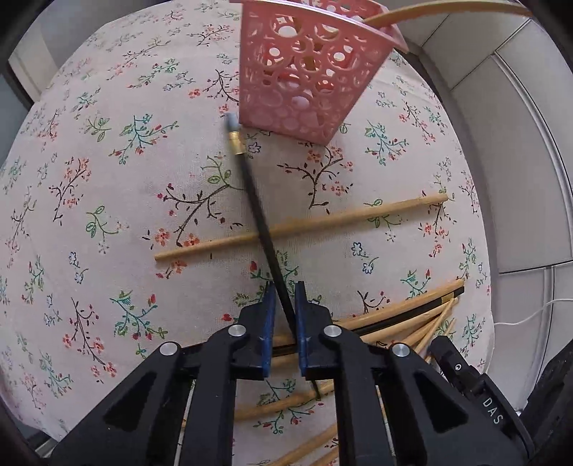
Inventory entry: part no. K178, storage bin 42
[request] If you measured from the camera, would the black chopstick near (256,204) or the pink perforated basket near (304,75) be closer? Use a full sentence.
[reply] Of the pink perforated basket near (304,75) and the black chopstick near (256,204), the one nearer the lens is the pink perforated basket.
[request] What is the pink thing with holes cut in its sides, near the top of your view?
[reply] It is a perforated holder with sticks in it.
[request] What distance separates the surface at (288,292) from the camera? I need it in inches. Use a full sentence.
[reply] The range from the camera to the surface at (288,292) is 5.1 in.
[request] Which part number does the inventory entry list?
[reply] Part no. K178
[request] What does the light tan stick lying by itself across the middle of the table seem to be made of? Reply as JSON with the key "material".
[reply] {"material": "wood or bamboo"}
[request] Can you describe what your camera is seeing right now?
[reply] Several light wooden and black sticks lie scattered on a white surface with a floral vine print, next to a pink perforated holder, with black gripper fingers in the foreground.
